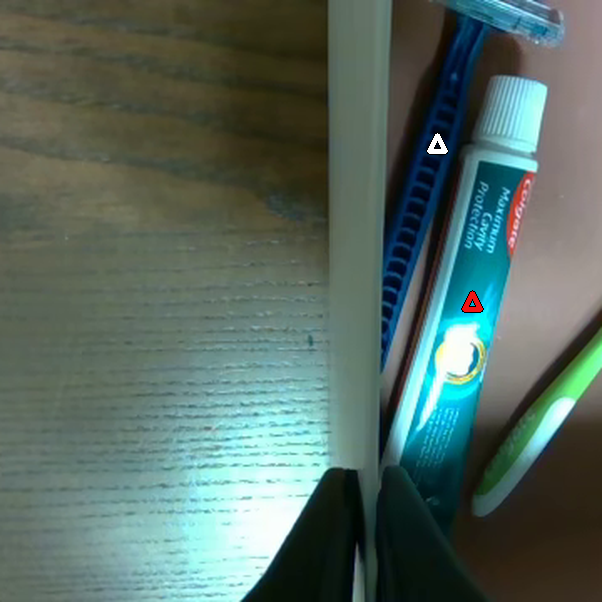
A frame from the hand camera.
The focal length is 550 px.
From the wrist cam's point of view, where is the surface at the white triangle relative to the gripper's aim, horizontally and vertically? Aligning the claw with the surface at the white triangle in the gripper frame takes 2.3 cm to the right and 4.6 cm up.
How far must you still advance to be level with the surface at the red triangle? Along the gripper's pointing direction, the surface at the red triangle lies ahead of the fingertips by 6.3 cm.
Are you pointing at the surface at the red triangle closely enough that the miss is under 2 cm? no
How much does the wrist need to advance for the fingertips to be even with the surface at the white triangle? Counting only the direction the gripper points, the surface at the white triangle is ahead of the jaw tips by 8.2 cm.
